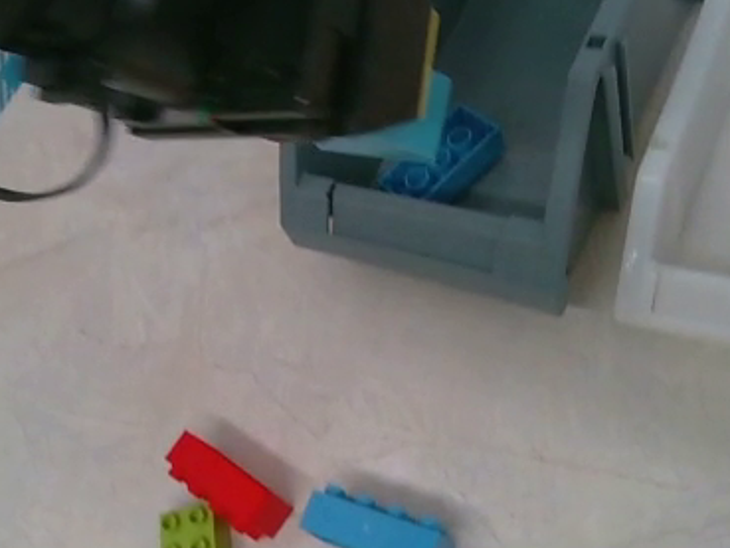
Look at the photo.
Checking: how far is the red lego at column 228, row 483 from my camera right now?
374 mm

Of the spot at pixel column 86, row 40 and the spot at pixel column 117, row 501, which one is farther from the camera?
the spot at pixel column 117, row 501

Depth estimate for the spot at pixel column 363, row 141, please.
276 mm

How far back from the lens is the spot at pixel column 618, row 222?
410 mm

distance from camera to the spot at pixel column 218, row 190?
516 mm

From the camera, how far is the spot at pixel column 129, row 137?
575 mm

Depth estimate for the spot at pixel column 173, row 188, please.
532 mm

